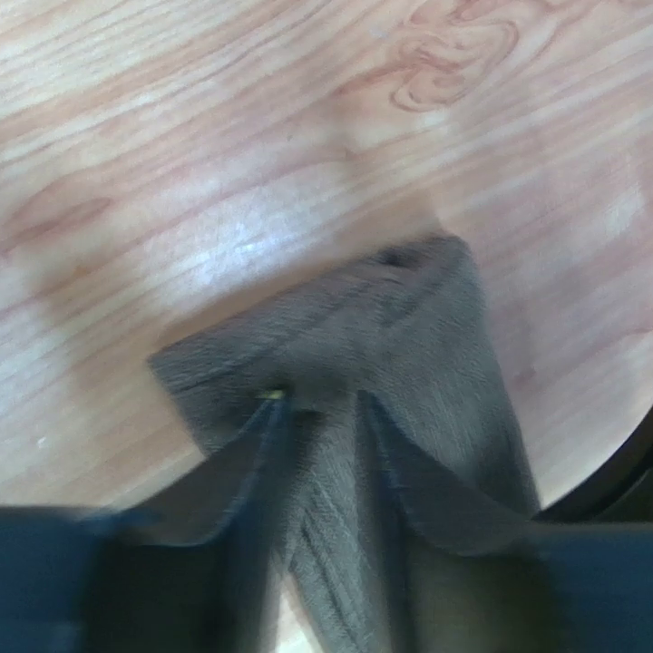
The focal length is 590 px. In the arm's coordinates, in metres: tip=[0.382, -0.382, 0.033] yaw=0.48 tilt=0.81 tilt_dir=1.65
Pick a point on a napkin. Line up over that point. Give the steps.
Napkin: at (393, 326)
Spot straight below the gripper: (303, 393)
Error right in the picture ≈ 0.027 m
Error up in the picture ≈ 0.017 m
Picture right, in the arm's axes = (cos(yaw), sin(yaw)) = (cos(0.48), sin(0.48)) = (0.887, 0.462)
Picture up, in the arm's axes = (-sin(yaw), cos(yaw)) = (-0.462, 0.887)
Move = error right × picture right + error up × picture up = 0.027 × (0.887, 0.462) + 0.017 × (-0.462, 0.887) = (0.016, 0.028) m
Target = tip + move = (0.382, -0.382) + (0.016, 0.028) = (0.398, -0.354) m
Length of the move = √(0.016² + 0.028²) = 0.032 m
Lined up before the move (within 0.02 m)? 0.032 ≥ 0.02, so no
